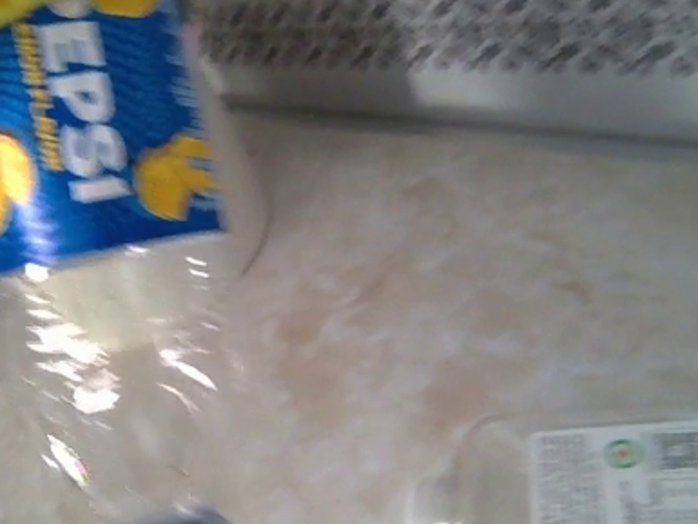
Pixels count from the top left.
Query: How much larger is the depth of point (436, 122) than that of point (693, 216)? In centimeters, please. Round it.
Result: around 19 cm
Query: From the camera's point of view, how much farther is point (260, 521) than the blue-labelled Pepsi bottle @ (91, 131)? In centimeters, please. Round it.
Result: around 24 cm
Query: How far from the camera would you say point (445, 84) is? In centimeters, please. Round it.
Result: around 60 cm
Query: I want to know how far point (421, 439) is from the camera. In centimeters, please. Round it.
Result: around 40 cm
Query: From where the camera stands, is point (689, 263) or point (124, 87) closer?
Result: point (124, 87)
